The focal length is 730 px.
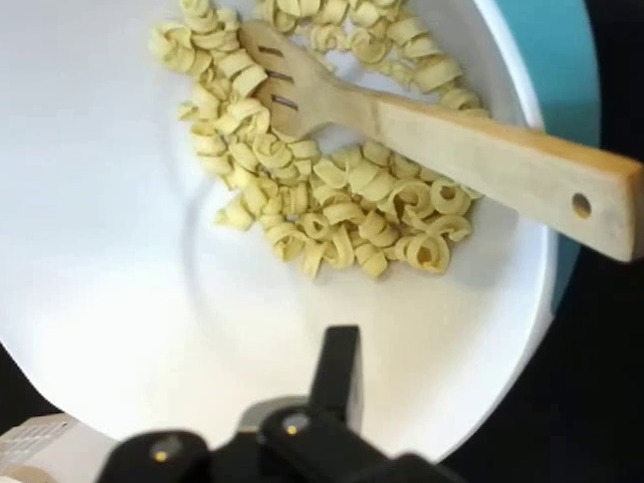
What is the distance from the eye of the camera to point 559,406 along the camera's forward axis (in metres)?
0.422

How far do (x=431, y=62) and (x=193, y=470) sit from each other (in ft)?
0.980

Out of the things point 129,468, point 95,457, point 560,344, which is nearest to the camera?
point 129,468

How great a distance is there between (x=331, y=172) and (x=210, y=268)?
91 millimetres

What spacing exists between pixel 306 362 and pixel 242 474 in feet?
0.955

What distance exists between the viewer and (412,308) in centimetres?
38.2

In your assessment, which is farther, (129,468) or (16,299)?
(16,299)

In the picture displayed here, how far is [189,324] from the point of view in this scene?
415 mm

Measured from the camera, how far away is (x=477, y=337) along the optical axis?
1.029 ft

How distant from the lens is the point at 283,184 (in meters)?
0.442

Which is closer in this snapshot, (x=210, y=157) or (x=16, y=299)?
(x=16, y=299)

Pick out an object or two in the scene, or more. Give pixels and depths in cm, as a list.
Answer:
- white bowl (44, 175): 39.4 cm
- wooden spoon (473, 150): 22.8 cm

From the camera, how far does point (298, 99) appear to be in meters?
0.373

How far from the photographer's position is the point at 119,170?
420 mm

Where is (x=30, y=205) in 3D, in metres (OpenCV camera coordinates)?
(-0.143, -0.017, 0.390)

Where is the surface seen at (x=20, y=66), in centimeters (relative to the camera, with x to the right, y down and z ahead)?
(-13.7, -8.0, 36.8)

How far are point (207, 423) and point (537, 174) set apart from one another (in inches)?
9.48

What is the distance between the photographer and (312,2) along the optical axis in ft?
1.233
